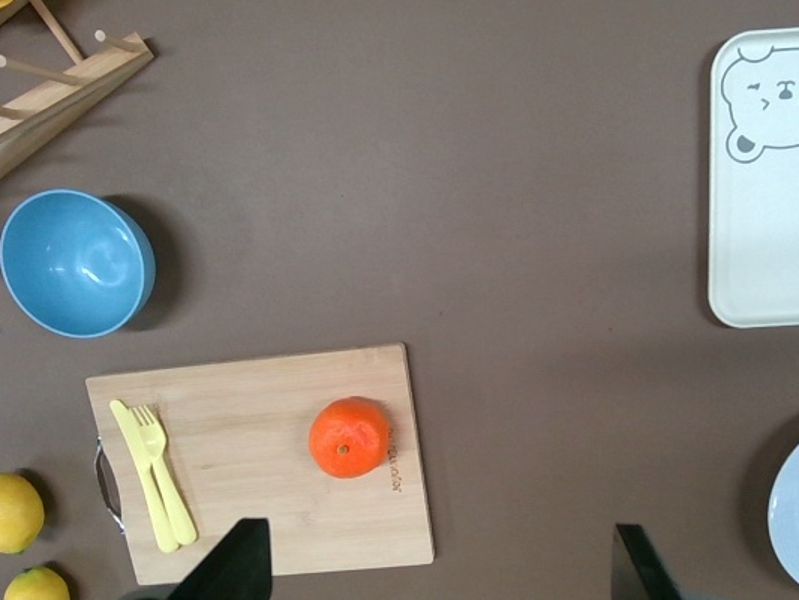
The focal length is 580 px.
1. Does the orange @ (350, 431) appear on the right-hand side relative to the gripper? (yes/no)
no
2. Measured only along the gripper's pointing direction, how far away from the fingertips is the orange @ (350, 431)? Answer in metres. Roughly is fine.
0.36 metres
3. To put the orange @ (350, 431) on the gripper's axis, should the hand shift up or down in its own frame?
down
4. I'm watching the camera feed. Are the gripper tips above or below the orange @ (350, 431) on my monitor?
below
